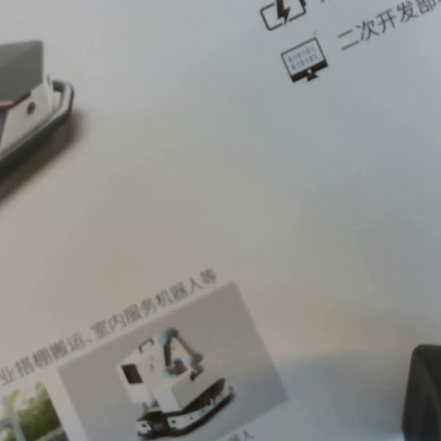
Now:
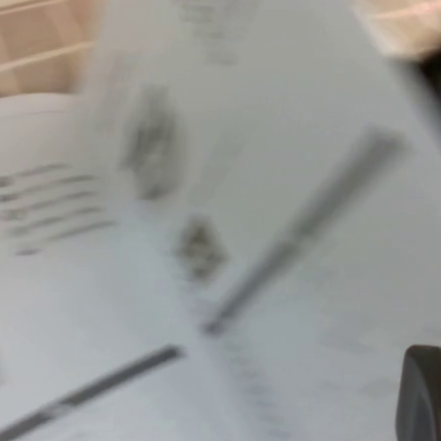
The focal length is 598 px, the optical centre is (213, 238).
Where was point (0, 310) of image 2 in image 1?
[140, 98]
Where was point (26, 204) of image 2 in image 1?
out of view
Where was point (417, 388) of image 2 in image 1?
on the gripper
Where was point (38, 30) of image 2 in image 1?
out of view
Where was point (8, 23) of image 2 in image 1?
out of view
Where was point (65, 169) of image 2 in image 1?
out of view
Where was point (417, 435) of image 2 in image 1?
on the gripper
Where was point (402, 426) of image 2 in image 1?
on the gripper
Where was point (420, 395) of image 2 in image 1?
on the gripper
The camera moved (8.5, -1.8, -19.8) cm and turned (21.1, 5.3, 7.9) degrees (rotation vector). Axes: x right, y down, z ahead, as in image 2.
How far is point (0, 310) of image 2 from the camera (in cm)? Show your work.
In image 1: (140, 98)
Lens distortion: small
With the camera's turn undone = (140, 98) rotated by (-21.1, -5.3, -7.9) degrees = (81, 336)
Disparity in x = 81 - 0 = 81 px
Pixels from centre = 81 - 213 = -132 px
Depth = (focal length * move right - pixels from centre * move ahead) / disparity = (598 * 8.5 - (-132) * (-19.8)) / 81 = (5083 - 2613.6) / 81 = 2469.4 / 81 = 30.5 cm
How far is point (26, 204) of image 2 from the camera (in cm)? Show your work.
In image 1: out of view, so can't triangulate
Depth by eye ≈ 34.0 cm
